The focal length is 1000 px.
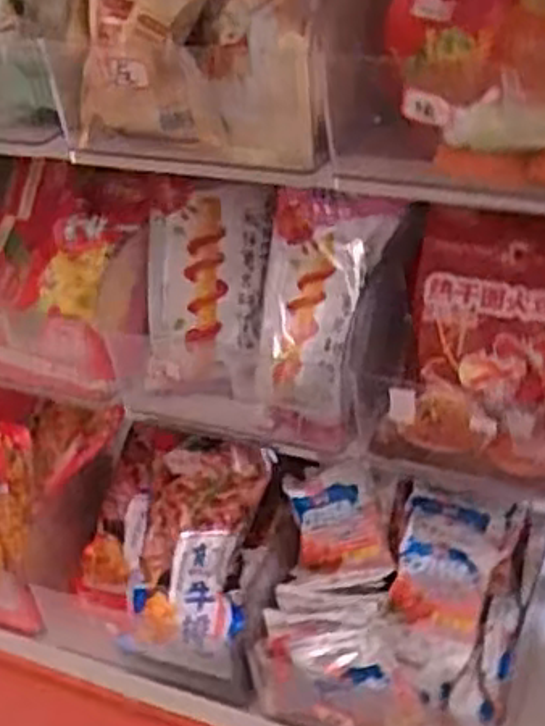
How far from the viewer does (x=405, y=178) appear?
71.4 cm

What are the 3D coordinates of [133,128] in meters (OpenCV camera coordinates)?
(-0.110, -0.186, 0.795)

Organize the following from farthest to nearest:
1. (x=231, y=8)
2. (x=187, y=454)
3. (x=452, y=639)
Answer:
(x=187, y=454) > (x=452, y=639) > (x=231, y=8)

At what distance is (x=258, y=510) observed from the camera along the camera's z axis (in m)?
0.958

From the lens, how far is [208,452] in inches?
39.06

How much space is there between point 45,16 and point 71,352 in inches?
11.80

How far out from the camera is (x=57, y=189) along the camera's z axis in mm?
1024

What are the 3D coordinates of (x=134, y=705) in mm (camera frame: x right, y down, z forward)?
(-139, 346, 1022)

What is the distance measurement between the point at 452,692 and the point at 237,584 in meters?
0.223

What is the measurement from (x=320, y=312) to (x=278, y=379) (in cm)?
7.2

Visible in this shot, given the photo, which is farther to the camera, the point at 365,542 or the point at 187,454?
the point at 187,454

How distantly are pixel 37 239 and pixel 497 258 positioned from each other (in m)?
0.510

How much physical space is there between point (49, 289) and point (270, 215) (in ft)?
0.780

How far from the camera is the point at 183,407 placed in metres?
0.925

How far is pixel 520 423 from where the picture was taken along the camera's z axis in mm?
777

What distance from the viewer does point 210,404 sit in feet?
3.017

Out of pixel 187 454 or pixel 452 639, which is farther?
pixel 187 454

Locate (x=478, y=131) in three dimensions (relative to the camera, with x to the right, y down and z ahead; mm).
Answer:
(142, -160, 686)

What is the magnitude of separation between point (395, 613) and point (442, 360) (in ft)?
0.742

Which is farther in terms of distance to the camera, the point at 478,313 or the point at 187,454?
the point at 187,454

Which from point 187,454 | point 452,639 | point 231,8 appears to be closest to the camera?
point 231,8

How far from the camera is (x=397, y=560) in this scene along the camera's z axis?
0.884 metres

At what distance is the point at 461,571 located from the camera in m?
0.853
